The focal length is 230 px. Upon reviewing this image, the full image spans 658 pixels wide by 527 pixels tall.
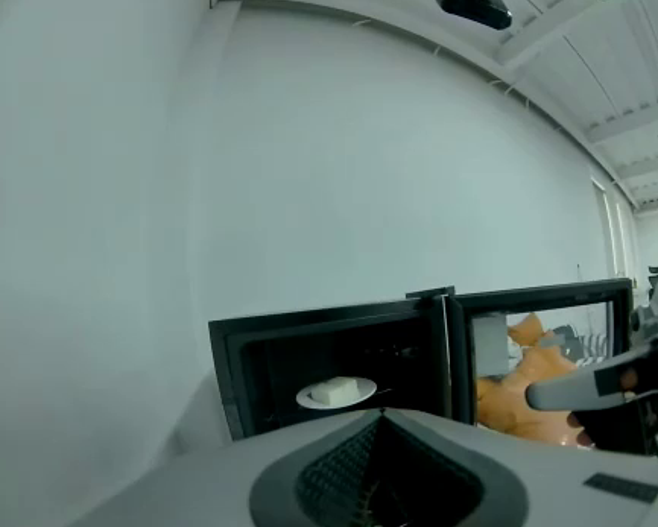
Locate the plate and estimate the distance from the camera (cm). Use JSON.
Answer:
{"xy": [366, 389], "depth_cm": 38.8}

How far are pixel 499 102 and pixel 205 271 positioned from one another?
7.592 ft

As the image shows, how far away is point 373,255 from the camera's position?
917mm

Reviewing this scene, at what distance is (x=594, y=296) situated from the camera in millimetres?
237

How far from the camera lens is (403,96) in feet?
3.699

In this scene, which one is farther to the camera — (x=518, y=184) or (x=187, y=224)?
(x=518, y=184)

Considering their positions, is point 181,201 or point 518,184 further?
point 518,184

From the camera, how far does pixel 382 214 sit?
0.958m

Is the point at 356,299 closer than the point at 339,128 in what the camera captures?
Yes

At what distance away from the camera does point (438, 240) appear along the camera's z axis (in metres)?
1.005

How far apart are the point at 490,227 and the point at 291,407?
51.82 inches

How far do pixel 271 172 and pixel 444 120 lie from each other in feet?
3.439

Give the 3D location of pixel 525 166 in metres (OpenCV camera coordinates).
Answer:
(1.437, -0.824, 1.329)

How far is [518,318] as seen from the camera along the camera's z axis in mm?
304

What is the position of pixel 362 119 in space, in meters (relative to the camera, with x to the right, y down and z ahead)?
(0.131, -0.693, 1.029)

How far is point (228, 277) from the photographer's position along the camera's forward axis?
786mm

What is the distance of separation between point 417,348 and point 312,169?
796 millimetres

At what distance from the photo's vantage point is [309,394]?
40.1 centimetres
